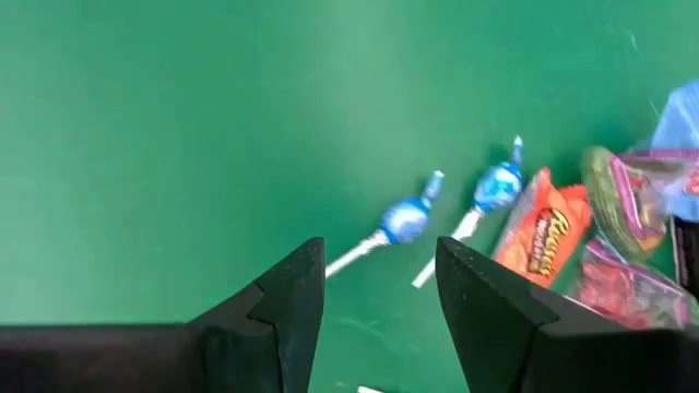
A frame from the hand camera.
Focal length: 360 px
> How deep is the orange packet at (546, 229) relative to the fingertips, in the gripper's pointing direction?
6.1 centimetres
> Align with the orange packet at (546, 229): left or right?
right
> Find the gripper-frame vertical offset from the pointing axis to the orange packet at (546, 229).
down: 2.0 centimetres
